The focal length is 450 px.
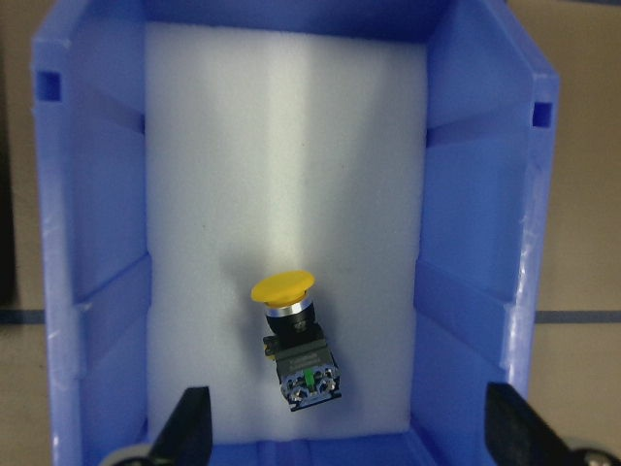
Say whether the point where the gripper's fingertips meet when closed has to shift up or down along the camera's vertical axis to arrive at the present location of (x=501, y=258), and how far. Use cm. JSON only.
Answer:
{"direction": "up", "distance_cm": 4.6}

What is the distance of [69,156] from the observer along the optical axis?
6.65 inches

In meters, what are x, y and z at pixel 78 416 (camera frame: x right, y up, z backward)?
(-0.094, -0.074, -0.181)

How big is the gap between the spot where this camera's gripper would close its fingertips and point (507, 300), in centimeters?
9.2

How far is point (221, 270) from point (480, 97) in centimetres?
17.8

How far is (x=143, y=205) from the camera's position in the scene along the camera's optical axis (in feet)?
0.872

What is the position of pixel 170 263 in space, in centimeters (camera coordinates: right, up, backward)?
(-8.8, -1.9, -27.9)

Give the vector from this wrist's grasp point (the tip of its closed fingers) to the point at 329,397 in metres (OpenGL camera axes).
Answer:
(-0.002, -0.041, -0.110)

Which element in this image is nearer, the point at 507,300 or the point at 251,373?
the point at 507,300

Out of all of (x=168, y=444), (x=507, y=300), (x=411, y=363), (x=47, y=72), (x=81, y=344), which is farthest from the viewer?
(x=411, y=363)

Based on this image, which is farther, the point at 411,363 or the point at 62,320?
the point at 411,363

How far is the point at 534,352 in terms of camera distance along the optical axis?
1.150ft

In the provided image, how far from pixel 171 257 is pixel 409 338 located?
0.540 feet

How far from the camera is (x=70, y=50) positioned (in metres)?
0.164

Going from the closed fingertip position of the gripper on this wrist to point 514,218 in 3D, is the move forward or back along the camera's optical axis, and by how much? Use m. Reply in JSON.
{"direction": "forward", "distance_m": 0.040}

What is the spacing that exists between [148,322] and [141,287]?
1.30 inches

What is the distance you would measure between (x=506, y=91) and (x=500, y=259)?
3.02 inches

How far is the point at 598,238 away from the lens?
1.133 ft

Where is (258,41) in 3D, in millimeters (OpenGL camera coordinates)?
(-32, 116, -272)

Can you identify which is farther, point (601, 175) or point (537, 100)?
point (601, 175)

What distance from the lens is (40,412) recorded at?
0.310m

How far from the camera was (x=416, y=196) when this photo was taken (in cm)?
29.4

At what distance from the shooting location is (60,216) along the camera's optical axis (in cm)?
16.9

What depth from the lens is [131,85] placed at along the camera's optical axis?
240mm

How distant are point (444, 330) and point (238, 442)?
154mm

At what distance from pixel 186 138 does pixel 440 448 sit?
24.1cm

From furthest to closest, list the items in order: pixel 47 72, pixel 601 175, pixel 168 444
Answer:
pixel 601 175
pixel 47 72
pixel 168 444
